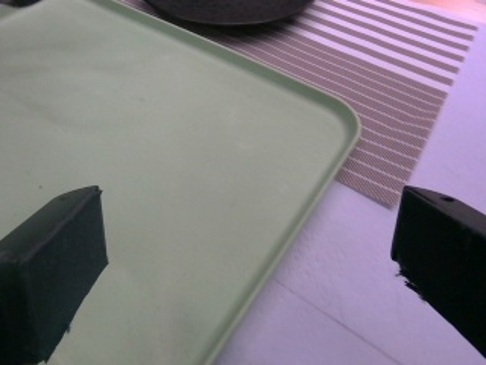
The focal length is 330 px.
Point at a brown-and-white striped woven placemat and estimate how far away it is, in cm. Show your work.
Pixel: (378, 50)
Edge pixels: (245, 29), (436, 118)
Span in pixels = sqrt((436 - 245)^2 + (118 - 29)^2) = 211 px
Actual span ≈ 20.0 cm
Distance = focal length * actual span / span in pixels = 330 * 20.0 / 211 = 31.3 cm
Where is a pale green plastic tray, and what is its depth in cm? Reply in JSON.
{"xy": [70, 95], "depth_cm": 28.2}
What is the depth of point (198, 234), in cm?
20.9
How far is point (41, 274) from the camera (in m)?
0.06
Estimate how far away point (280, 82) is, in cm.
28.6
